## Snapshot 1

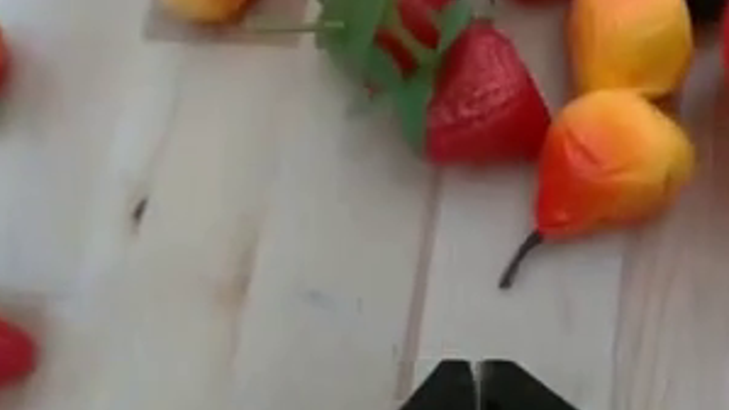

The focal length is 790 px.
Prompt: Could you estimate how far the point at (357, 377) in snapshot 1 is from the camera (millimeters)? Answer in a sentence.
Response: The estimated depth of the point at (357, 377) in snapshot 1 from the camera is 180 mm.

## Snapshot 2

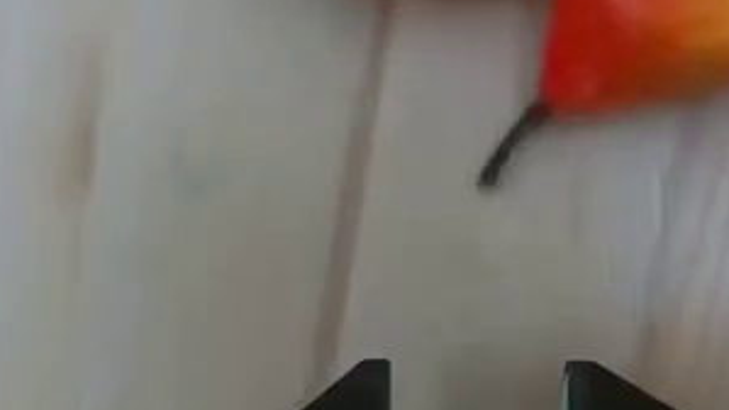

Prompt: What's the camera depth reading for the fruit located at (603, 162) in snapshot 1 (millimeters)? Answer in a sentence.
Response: The distance from the camera to the fruit located at (603, 162) in snapshot 1 is 159 mm.

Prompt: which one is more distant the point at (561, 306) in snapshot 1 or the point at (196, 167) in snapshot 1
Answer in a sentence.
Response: Of the point at (561, 306) in snapshot 1 and the point at (196, 167) in snapshot 1, the camera is farther from the point at (196, 167) in snapshot 1.

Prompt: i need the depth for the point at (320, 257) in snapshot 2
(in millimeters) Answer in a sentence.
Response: As far as I can tell, the point at (320, 257) in snapshot 2 is 121 mm from the camera.

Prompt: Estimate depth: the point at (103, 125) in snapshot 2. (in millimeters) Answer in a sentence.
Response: The camera is separated from the point at (103, 125) in snapshot 2 by 128 mm.

